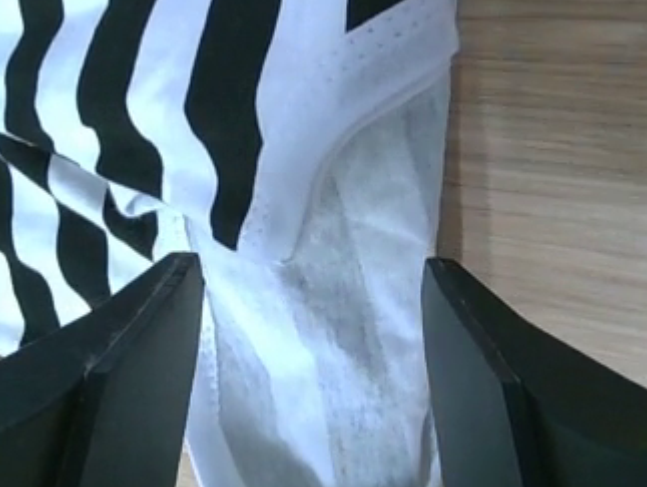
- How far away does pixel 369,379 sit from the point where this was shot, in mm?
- Pixel 369,379 lies at roughly 190mm from the camera.
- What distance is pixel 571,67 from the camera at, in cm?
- Pixel 571,67 is at a depth of 16.1cm.
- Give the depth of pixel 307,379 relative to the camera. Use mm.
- Pixel 307,379 lies at roughly 193mm from the camera.
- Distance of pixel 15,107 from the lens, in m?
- Along the camera's viewing axis, pixel 15,107 is 0.208m out.
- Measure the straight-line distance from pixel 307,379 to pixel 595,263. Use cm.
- Pixel 307,379 and pixel 595,263 are 7.3cm apart.
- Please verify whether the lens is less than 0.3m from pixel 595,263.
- yes
